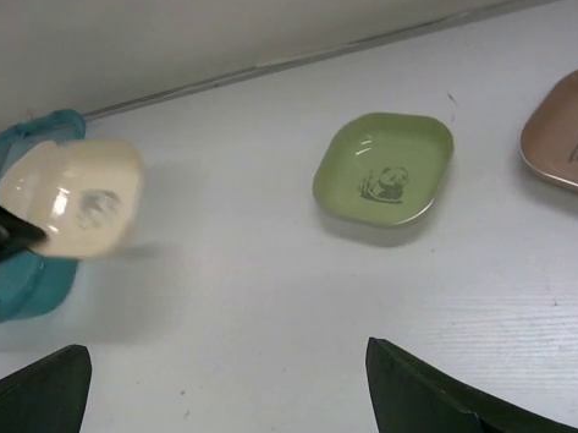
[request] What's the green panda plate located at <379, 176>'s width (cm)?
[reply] 14
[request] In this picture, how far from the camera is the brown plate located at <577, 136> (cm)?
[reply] 49
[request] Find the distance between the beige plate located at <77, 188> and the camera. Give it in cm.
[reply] 56
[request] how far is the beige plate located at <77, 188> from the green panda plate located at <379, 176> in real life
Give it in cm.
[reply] 35
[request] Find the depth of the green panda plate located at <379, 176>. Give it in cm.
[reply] 57
